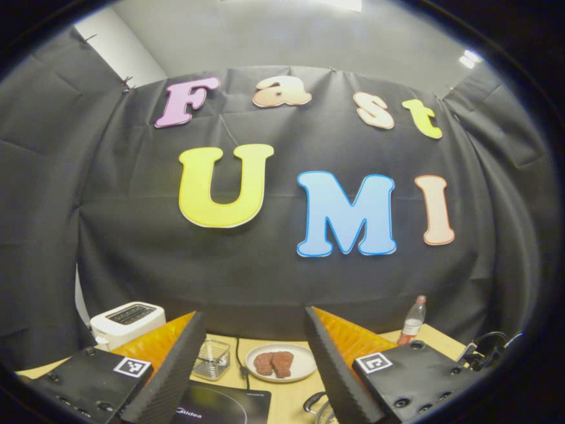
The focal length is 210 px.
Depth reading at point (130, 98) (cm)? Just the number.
80.9
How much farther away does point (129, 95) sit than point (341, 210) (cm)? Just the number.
10.7
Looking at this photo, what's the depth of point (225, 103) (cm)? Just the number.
80.1
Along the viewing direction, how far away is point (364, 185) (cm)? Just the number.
73.4
